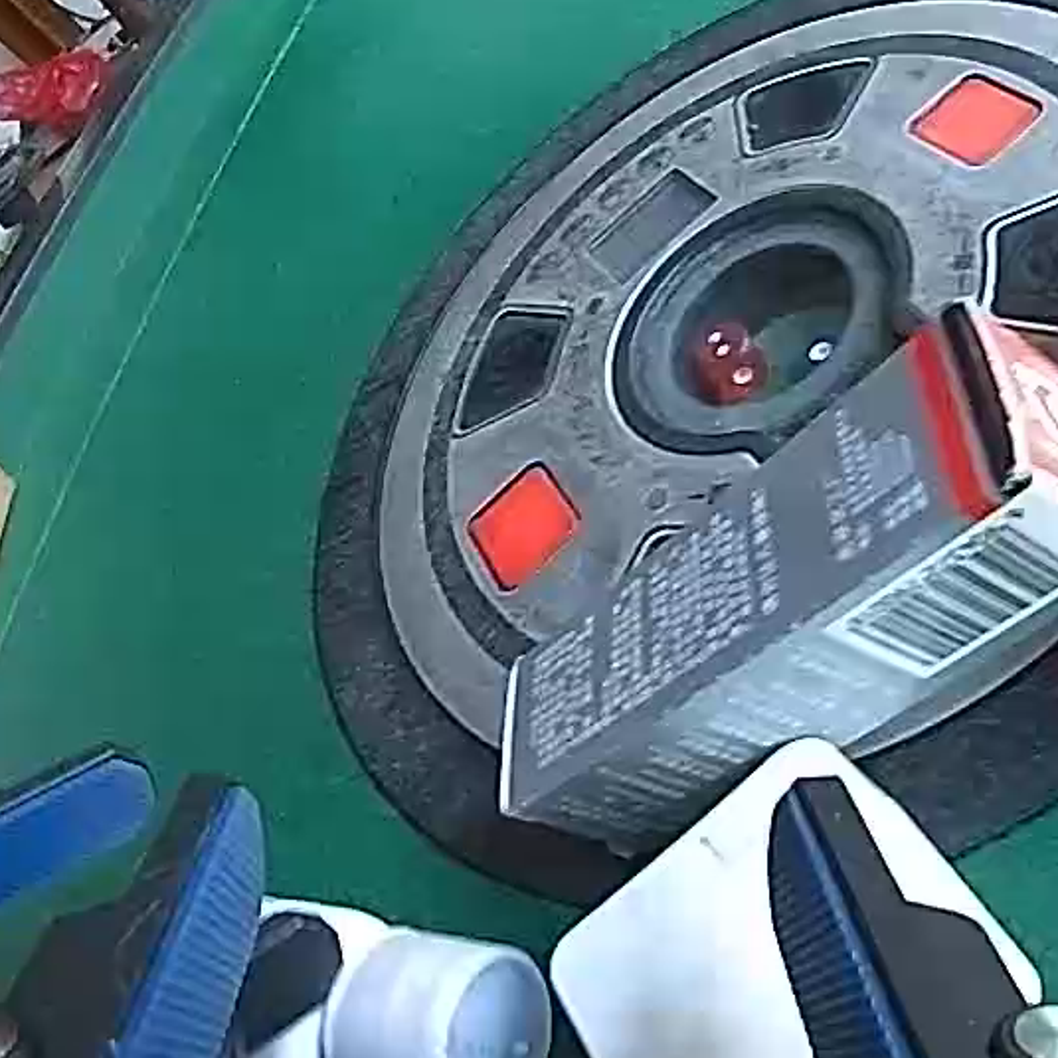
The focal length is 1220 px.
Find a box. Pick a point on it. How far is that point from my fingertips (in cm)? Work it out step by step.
Where the fingertips would meet: pixel (525, 819), depth ~ 12.9 cm
Box: pixel (938, 523), depth ~ 12.2 cm
Forward = object depth - fingertip depth = 12.2 - 12.9 = -0.7 cm
Right of the fingertips ~ 4.3 cm
Down from the fingertips ~ -3.2 cm
Distance = sqrt(forward**2 + right**2 + down**2) = sqrt((-0.7)**2 + 4.3**2 + (-3.2)**2) = 5.4 cm
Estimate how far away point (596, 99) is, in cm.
32.6
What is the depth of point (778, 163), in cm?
26.1
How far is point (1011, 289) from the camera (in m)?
0.201
